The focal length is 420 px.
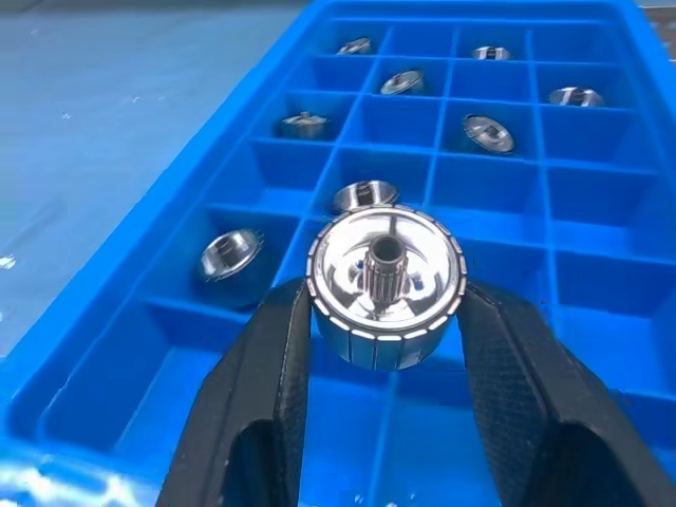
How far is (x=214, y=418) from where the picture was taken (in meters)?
0.060

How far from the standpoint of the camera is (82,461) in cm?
10.5

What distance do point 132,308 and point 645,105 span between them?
254mm

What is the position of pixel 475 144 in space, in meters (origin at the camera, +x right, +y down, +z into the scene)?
(0.072, -0.060, 0.219)

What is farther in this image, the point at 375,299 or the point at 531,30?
the point at 531,30

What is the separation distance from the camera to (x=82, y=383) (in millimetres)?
128

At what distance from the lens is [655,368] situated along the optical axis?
0.499ft

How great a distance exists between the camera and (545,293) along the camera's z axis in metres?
0.150

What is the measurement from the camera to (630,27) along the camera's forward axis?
9.77 inches

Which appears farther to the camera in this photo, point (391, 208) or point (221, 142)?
point (221, 142)

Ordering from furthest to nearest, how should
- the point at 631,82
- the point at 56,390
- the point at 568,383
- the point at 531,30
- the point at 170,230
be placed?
the point at 531,30 > the point at 631,82 > the point at 170,230 > the point at 56,390 > the point at 568,383

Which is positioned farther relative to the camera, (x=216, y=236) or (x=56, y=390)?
(x=216, y=236)

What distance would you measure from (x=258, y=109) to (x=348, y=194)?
7.2 centimetres

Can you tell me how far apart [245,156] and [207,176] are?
3.5 centimetres

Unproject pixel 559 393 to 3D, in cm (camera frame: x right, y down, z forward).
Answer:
(3.2, 2.0, 6.0)

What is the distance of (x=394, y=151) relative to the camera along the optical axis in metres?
0.210

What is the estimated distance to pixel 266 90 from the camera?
230mm

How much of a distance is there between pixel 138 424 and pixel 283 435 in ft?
0.390

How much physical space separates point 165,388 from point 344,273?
0.104 meters

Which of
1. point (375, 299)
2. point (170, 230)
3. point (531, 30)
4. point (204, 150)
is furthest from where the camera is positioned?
point (531, 30)

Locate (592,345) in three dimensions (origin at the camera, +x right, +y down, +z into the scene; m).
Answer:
(0.098, 0.035, 0.159)

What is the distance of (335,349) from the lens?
103 mm

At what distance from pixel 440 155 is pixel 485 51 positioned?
143mm
